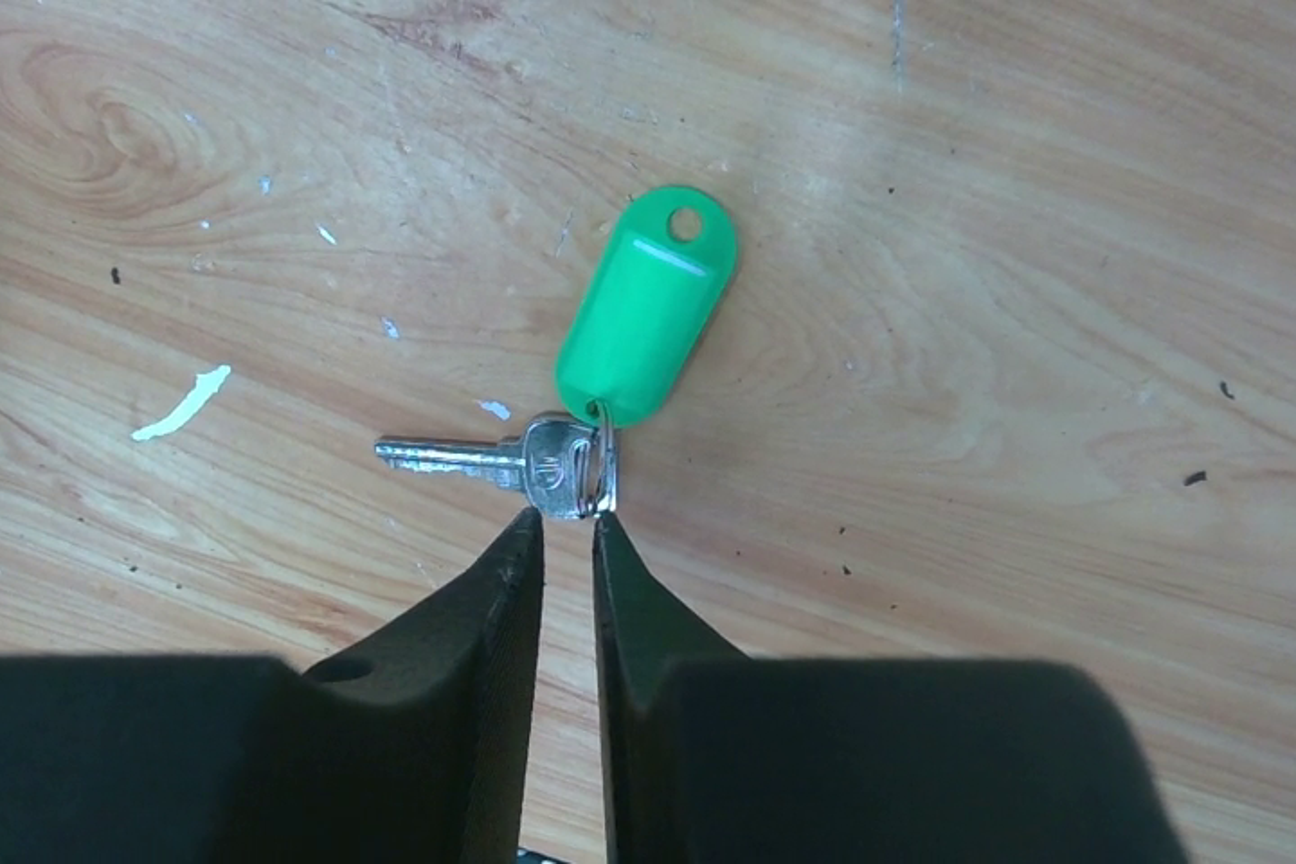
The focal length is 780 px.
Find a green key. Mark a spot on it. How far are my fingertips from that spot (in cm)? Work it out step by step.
Where the fingertips would meet: at (566, 529), depth ~ 14.9 cm
Green key: at (670, 251), depth ~ 13.5 cm
Forward = object depth - fingertip depth = 13.5 - 14.9 = -1.4 cm
Right of the fingertips ~ 1.9 cm
Down from the fingertips ~ -5.0 cm
Total distance = sqrt(forward**2 + right**2 + down**2) = sqrt((-1.4)**2 + 1.9**2 + (-5.0)**2) = 5.5 cm
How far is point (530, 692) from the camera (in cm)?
12.1
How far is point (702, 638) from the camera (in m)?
0.087
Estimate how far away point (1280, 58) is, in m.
0.114
